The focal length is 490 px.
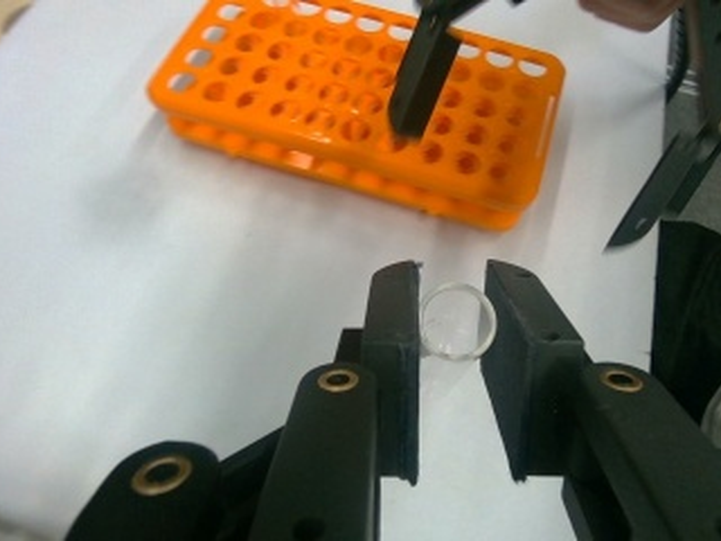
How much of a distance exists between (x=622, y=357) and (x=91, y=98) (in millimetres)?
399

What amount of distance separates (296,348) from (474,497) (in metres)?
0.13

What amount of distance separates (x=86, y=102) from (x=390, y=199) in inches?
9.18

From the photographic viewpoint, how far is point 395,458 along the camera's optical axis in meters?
0.08

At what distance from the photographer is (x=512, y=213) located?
28.8 cm

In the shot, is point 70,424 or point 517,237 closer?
point 70,424

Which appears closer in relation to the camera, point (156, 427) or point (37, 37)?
point (156, 427)

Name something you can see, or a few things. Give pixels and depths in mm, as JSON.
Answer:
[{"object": "orange rack", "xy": [357, 102], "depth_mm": 303}]

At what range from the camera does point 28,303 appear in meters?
0.30

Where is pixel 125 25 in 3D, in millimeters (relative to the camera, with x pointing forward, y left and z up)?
(396, 181, 190)

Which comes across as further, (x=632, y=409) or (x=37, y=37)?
(x=37, y=37)

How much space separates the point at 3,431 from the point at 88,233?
12.0 centimetres

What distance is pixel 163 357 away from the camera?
0.941ft

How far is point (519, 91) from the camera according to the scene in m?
0.30

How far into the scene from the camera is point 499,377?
3.55 inches

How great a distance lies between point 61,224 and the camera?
325 millimetres

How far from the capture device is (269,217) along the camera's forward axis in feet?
1.06

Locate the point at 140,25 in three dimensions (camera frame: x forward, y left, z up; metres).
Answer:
(0.396, 0.169, 0.190)
